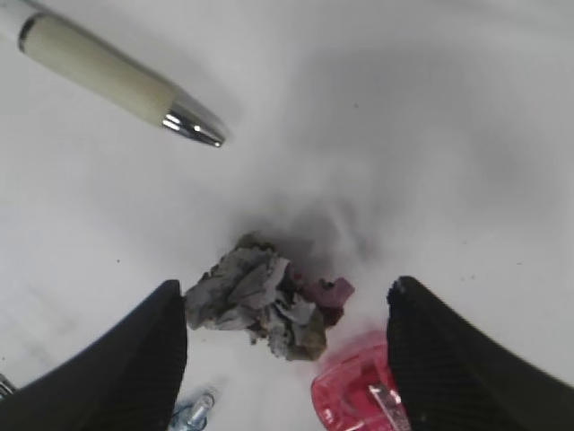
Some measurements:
Question: How far is the cream pen seen at (x=116, y=86) from me, looking through this camera (inches)? A rough figure will do. Digits only.
Answer: 5

Question: Across and up/down, how far is the cream pen seen at (x=116, y=86) from where the TCP is pointing (inches)? A rough figure will do.
Answer: 2 to the left, 2 up

Question: tool tip to the pink pencil sharpener seen at (x=355, y=390), distance please
[inches] A rough figure will do. Digits only.
Answer: 2

